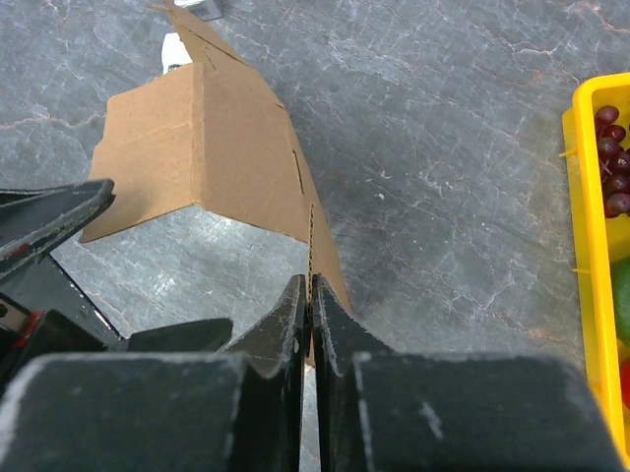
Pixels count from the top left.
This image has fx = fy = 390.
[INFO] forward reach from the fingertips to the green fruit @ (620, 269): 12.7 cm
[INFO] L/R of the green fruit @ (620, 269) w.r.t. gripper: Right
